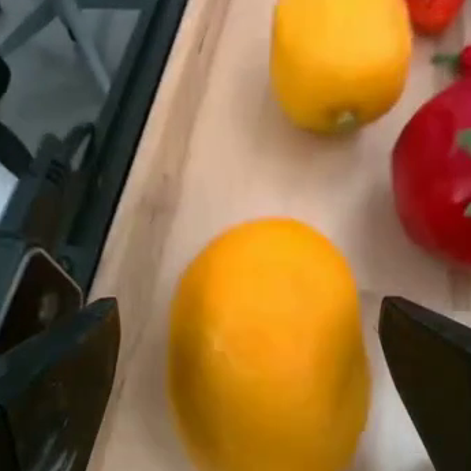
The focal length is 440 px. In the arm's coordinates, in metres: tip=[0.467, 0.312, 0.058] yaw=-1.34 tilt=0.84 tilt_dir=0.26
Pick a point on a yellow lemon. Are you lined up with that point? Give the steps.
Yellow lemon: pixel (268, 377)
Going straight down, the gripper lands at: (252, 318)
Error right in the image ≈ 0.003 m
Error up in the image ≈ -0.014 m
Image right, in the arm's axes = (cos(yaw), sin(yaw)) = (cos(-1.34), sin(-1.34)) = (0.229, -0.973)
Image up, in the arm's axes = (-sin(yaw), cos(yaw)) = (0.973, 0.229)
Move = error right · image right + error up · image up = 0.003 · (0.229, -0.973) + (-0.014) · (0.973, 0.229) = (-0.013, -0.006) m
Goal = tip + move = (0.467, 0.312) + (-0.013, -0.006) = (0.454, 0.306) m
Length of the move = √((-0.013)² + (-0.006)²) = 0.014 m
Lined up (within 0.02 m)? 0.014 < 0.02, so yes
